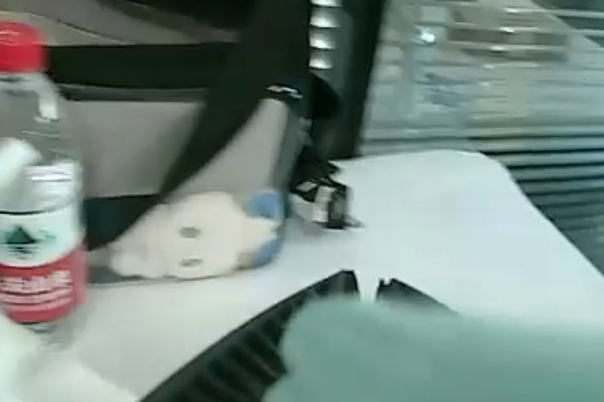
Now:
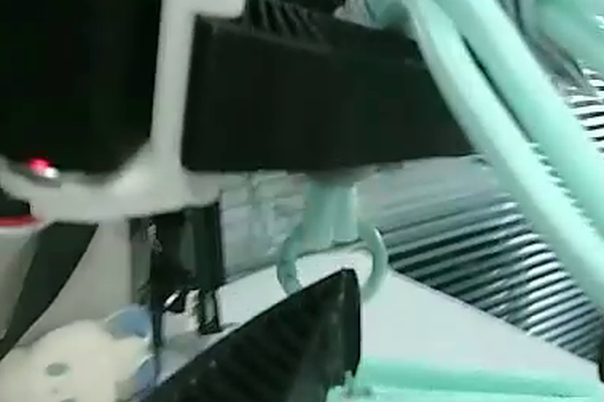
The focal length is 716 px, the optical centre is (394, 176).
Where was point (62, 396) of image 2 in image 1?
[189, 255]
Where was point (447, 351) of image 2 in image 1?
[552, 309]
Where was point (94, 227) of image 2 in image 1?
[248, 114]
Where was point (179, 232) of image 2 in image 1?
[327, 125]
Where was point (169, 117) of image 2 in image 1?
out of view
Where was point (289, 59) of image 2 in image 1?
out of view
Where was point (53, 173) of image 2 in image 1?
out of view
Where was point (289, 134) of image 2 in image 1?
out of view
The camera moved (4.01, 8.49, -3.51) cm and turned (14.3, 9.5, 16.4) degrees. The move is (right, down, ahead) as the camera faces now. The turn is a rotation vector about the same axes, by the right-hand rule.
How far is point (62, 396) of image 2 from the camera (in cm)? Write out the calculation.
Match in image 1: (189, 255)
Lens distortion: small
Without the rotation = (189, 255) rotated by (-14.3, -9.5, -16.4) degrees = (96, 538)
Shift in y = 538 - 396 = 142 px
Pixels from centre = 538 - 176 = 362 px
Depth = (focal length × move down - pixels from centre × move ahead) / shift = (716 × 8.49 - 362 × (-3.51)) / 142 = (6078.84 - (-1270.62)) / 142 = 7349.46 / 142 = 51.8 cm
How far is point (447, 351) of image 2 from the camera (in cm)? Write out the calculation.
Match in image 1: (552, 309)
Lens distortion: small
Without the rotation = (552, 309) rotated by (-14.3, -9.5, -16.4) degrees = (497, 461)
Shift in y = 461 - 351 = 110 px
Pixels from centre = 461 - 176 = 285 px
Depth = (focal length × move down - pixels from centre × move ahead) / shift = (716 × 8.49 - 285 × (-3.51)) / 110 = (6078.84 - (-1000.35)) / 110 = 7079.19 / 110 = 64.4 cm
